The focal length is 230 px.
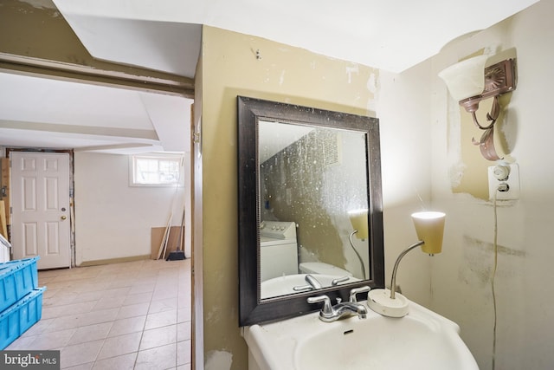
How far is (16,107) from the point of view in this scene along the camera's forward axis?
2338mm

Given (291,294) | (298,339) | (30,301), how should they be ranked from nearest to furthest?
(298,339)
(291,294)
(30,301)

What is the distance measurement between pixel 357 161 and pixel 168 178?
436 cm

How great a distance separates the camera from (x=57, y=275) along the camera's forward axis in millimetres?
3564

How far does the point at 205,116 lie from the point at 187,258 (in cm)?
425

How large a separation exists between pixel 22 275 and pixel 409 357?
318 cm

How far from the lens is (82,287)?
313 cm

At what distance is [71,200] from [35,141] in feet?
3.46

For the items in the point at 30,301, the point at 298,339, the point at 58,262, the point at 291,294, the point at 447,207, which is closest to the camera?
the point at 298,339

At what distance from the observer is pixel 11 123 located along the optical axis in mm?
2566

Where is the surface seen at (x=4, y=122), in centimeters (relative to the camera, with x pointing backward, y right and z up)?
(-254, -305, 70)

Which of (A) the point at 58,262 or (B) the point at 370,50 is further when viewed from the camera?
(A) the point at 58,262

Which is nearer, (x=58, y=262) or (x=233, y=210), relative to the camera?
(x=233, y=210)

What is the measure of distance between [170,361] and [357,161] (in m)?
2.10

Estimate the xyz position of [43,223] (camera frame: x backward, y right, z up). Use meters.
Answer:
(-3.75, -3.85, -0.63)

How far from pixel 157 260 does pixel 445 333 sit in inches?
182

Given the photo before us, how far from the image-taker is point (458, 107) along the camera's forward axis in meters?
1.13

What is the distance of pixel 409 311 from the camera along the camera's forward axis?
92cm

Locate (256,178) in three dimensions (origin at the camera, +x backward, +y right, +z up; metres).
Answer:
(-0.86, -0.08, 0.02)

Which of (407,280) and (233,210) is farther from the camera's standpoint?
(407,280)

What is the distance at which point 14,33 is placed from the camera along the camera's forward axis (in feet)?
3.12

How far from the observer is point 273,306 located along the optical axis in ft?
2.79

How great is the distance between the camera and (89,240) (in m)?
3.98
